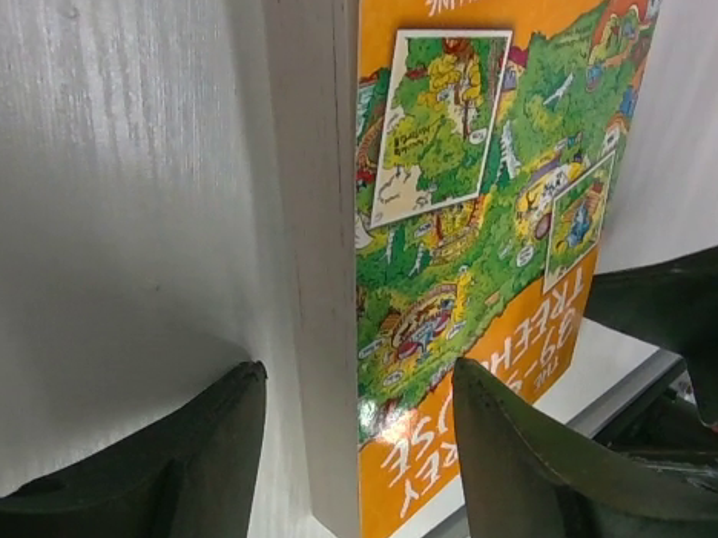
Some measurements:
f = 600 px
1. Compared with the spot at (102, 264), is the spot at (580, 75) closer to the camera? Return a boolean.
False
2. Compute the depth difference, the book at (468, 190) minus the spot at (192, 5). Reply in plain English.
It's 4.0 centimetres deeper.
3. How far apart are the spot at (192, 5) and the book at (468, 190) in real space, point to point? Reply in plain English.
About 7.3 centimetres apart.
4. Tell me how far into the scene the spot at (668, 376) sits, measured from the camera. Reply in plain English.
Roughly 49.1 centimetres.
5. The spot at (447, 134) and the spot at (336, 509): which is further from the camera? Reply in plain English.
It would be the spot at (336, 509).
